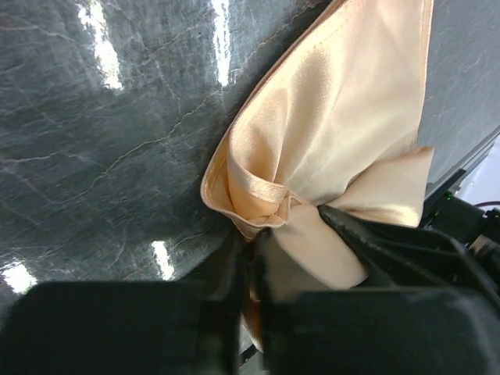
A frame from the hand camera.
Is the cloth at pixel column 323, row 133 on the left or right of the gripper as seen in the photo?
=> right
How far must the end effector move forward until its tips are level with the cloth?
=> 0.044 m
